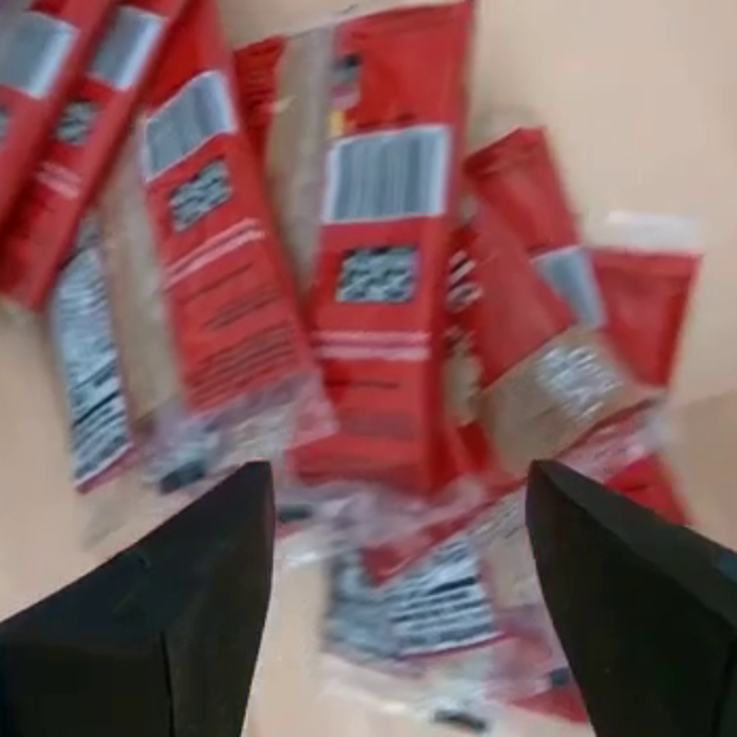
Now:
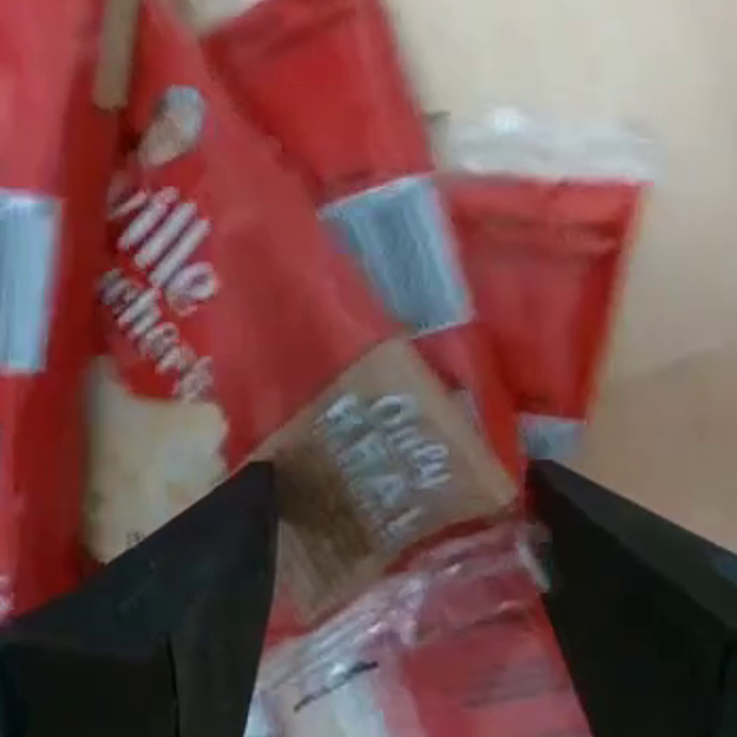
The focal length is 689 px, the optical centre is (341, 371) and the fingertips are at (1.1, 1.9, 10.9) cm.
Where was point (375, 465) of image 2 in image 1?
[572, 384]
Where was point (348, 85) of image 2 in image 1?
[538, 196]
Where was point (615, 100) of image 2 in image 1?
[683, 207]
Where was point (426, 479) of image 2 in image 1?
[604, 388]
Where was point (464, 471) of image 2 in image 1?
[625, 383]
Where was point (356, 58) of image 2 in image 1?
[543, 182]
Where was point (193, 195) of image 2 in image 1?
[466, 248]
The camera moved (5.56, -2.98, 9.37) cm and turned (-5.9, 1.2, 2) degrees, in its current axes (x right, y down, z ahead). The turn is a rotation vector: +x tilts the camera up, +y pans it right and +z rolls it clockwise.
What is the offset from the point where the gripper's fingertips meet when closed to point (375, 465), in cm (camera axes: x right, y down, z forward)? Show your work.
Match in image 1: (572, 384)
Lens distortion: small
Corrected for the turn = (572, 384) rotated by (5.9, -1.2, -2) degrees = (556, 305)
Disparity in x = 556 - 375 = 181 px
Pixels from centre = 556 - 341 = 215 px
Depth = (focal length * move right - pixels from centre * move ahead) / disparity = (689 * 5.56 - 215 * 9.37) / 181 = (3830.84 - 2014.55) / 181 = 1816.29 / 181 = 10.0 cm
Right of the camera = (x - centre x) * depth / focal length = (375 - 341) * 10.0 / 689 = 0.5 cm
Down from the camera = (y - centre y) * depth / focal length = (465 - 371) * 10.0 / 689 = 1.4 cm
Offset = (right, down, depth) - fingertips = (0.5, 1.4, 10.0) - (1.1, 1.9, 10.9) = (-0.6, -0.5, -0.9) cm
Would closing now pinch that exact spot? yes
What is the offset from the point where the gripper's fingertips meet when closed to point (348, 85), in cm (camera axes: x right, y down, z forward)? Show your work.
Match in image 1: (538, 196)
Lens distortion: small
Corrected for the turn = (538, 196) rotated by (5.9, -1.2, -2) degrees = (521, 113)
Disparity in x = 521 - 348 = 173 px
Pixels from centre = 521 - 341 = 180 px
Depth = (focal length * move right - pixels from centre * move ahead) / disparity = (689 * 5.56 - 180 * 9.37) / 173 = (3830.84 - 1686.6) / 173 = 2144.24 / 173 = 12.4 cm
Right of the camera = (x - centre x) * depth / focal length = (348 - 341) * 12.4 / 689 = 0.1 cm
Down from the camera = (y - centre y) * depth / focal length = (85 - 371) * 12.4 / 689 = -5.1 cm
Offset = (right, down, depth) - fingertips = (0.1, -5.1, 12.4) - (1.1, 1.9, 10.9) = (-1.0, -7.0, 1.5) cm
Would closing now pinch that exact spot? no
